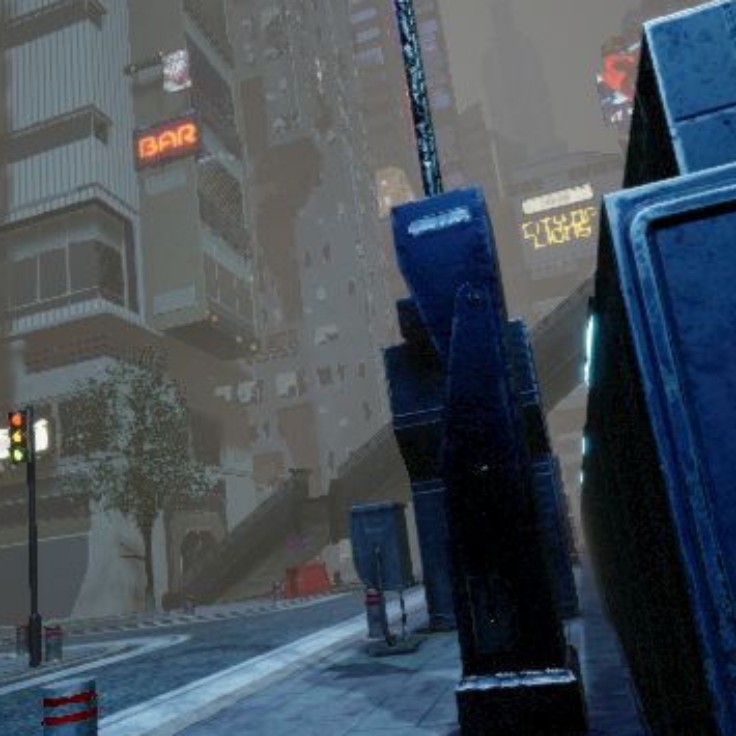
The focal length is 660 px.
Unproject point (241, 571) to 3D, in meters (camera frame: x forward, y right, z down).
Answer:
(22.77, -4.37, 7.12)

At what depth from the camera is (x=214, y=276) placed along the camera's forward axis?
32.4 m

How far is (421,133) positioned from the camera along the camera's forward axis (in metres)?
4.24

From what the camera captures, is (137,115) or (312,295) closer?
(137,115)

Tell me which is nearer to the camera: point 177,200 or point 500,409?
point 500,409

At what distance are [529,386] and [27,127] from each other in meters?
31.5

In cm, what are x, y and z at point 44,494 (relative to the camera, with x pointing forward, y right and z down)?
(2685, -1300, 518)

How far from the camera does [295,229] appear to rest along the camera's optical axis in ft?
164

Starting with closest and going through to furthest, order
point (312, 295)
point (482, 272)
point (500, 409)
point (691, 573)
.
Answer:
point (691, 573) < point (500, 409) < point (482, 272) < point (312, 295)

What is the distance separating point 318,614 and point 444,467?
10.3 m

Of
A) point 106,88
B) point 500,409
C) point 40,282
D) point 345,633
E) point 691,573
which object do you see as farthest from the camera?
point 106,88

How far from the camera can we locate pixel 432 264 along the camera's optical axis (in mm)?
3929

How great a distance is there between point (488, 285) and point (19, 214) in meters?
31.6

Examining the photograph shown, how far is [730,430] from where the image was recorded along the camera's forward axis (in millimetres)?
1168

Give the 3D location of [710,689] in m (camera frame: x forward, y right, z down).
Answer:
(1.08, 0.59, 0.55)

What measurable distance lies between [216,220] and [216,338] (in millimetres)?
5889

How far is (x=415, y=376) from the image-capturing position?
26.2 ft

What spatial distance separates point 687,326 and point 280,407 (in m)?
46.3

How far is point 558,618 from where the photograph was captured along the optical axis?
3.49 m

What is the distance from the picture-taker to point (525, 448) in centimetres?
357

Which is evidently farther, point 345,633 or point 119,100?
point 119,100

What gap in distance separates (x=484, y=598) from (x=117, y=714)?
3.76 m

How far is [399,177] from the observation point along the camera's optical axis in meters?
81.5
